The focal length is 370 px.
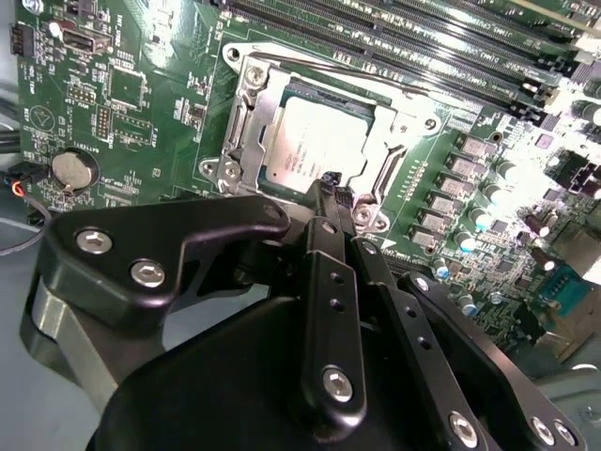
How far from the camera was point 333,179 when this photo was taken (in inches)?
7.06

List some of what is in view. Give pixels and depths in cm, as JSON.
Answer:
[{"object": "cpu cover", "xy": [248, 102], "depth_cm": 16.9}]

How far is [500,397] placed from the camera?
0.287ft

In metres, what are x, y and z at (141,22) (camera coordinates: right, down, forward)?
(-0.068, -0.087, 0.159)

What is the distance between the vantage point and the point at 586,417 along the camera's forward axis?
0.159 m

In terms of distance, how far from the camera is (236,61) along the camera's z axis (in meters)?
0.162

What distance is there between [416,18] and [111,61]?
5.30 inches

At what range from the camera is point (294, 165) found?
0.579ft

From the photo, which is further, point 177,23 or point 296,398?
point 177,23

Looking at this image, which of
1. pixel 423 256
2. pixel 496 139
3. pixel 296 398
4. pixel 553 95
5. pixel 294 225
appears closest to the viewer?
pixel 296 398

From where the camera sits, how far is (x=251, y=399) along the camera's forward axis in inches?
2.47

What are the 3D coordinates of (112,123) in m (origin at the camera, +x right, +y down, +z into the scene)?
(-0.092, -0.049, 0.181)

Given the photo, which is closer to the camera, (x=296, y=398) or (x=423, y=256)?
(x=296, y=398)

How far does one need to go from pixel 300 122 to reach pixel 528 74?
98 millimetres

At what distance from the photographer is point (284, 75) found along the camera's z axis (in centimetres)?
16.0

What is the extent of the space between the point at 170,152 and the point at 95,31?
60 millimetres

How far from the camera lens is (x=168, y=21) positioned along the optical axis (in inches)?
6.22

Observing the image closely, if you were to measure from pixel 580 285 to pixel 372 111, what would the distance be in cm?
14.5
